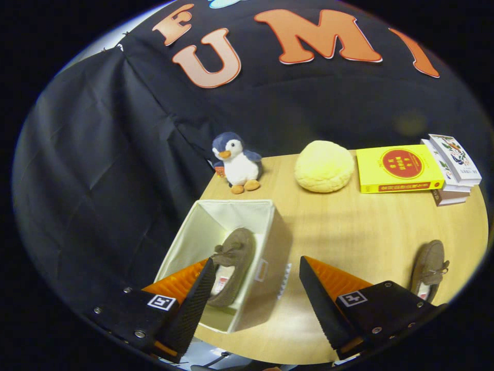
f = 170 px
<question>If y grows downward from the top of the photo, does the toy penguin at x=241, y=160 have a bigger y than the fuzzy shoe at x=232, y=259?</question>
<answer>No.</answer>
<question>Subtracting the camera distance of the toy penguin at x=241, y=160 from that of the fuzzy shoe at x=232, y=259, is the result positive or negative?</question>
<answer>Negative.</answer>
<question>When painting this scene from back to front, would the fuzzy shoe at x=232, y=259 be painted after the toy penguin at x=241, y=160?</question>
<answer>Yes.</answer>
